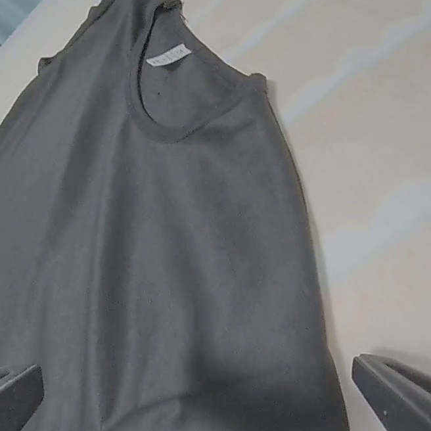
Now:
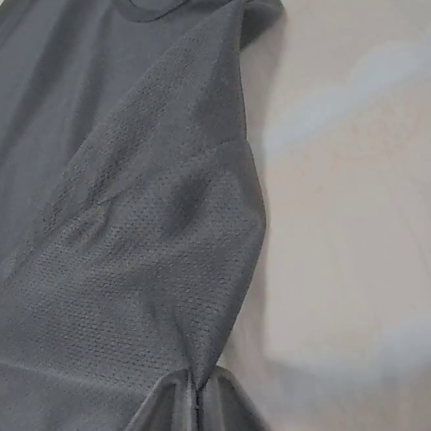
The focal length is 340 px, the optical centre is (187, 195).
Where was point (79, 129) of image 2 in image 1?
[112, 257]
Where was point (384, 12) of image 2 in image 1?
[398, 142]
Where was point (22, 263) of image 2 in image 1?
[70, 390]
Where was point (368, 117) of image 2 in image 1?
[392, 259]
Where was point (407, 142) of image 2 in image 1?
[428, 284]
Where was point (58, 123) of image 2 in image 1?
[90, 247]
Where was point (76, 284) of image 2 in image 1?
[130, 418]
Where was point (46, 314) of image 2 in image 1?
out of view
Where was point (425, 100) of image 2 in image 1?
out of view
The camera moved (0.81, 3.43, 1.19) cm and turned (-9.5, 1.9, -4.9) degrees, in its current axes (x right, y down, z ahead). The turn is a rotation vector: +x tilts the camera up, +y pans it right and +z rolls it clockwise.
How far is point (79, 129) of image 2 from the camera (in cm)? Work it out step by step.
In image 1: (112, 257)
Lens distortion: too large to triangulate
Depth ≈ 17.4 cm
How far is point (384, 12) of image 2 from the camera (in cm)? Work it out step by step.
In image 1: (398, 142)
Lens distortion: too large to triangulate
Depth ≈ 10.6 cm
